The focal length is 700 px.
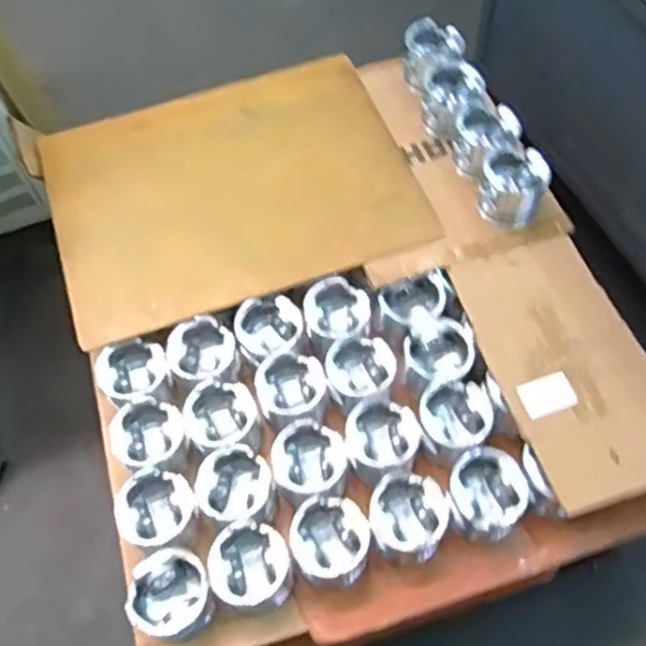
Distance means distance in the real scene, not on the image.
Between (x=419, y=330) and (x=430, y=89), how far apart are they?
487mm

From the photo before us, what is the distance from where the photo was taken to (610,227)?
5.694 ft

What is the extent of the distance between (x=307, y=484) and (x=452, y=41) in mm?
906

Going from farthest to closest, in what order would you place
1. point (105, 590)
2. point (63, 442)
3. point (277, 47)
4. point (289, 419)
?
point (277, 47) > point (63, 442) > point (105, 590) > point (289, 419)

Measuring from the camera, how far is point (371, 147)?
1356 mm

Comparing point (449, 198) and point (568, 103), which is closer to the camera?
point (449, 198)

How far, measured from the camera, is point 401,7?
229.7 centimetres

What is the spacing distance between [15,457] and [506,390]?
104.8cm

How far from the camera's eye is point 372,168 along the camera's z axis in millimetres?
1348

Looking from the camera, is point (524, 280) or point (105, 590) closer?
point (524, 280)

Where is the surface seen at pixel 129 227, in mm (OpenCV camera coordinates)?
(-366, -181, 1341)

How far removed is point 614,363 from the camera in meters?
1.095

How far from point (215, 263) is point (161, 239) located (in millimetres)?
114

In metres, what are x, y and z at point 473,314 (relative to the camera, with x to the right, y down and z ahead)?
(0.252, -0.015, 1.166)

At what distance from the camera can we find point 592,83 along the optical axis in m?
1.687

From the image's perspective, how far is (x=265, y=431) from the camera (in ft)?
3.698

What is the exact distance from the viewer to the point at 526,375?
1102 mm

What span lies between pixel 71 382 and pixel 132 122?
585mm

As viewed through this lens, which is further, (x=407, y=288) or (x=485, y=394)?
(x=407, y=288)

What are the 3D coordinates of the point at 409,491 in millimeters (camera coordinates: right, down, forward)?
(131, 256, 1051)

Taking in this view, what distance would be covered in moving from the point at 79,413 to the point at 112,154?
56.1 cm

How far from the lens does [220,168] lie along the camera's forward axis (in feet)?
4.562

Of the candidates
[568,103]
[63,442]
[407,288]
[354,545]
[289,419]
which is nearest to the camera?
[354,545]
